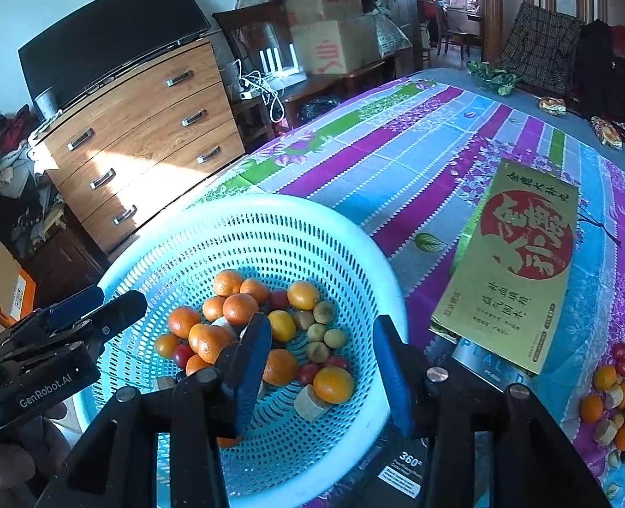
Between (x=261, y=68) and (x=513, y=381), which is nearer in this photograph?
(x=513, y=381)

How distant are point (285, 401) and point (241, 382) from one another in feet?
0.742

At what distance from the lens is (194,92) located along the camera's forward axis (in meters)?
0.897

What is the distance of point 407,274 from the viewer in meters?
0.359

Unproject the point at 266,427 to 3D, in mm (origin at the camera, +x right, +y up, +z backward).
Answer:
(-50, -181, -253)

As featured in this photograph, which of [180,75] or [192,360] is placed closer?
[192,360]

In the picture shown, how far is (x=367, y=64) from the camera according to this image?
1.378 meters

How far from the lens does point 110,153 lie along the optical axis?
78.1 centimetres

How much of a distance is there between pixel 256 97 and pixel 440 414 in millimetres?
1333

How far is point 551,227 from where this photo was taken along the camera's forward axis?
8.76 inches

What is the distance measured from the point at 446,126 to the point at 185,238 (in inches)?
24.89

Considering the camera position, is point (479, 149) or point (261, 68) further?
point (261, 68)

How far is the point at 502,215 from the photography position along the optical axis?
25.2 centimetres

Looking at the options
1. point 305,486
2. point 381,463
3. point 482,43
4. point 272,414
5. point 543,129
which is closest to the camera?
point 305,486

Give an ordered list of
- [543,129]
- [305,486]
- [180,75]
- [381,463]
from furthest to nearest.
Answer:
[180,75] → [543,129] → [381,463] → [305,486]

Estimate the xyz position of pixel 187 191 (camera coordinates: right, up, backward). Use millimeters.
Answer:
(-528, 262, -1095)

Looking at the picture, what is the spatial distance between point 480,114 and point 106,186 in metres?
1.268

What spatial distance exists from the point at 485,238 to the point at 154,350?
1.368 feet

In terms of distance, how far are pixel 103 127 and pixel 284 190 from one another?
777mm

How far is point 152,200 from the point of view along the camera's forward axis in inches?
39.10

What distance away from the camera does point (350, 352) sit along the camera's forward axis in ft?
0.945

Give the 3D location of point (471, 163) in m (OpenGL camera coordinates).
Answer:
(0.325, 0.187, -0.495)

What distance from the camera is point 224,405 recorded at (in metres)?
0.069
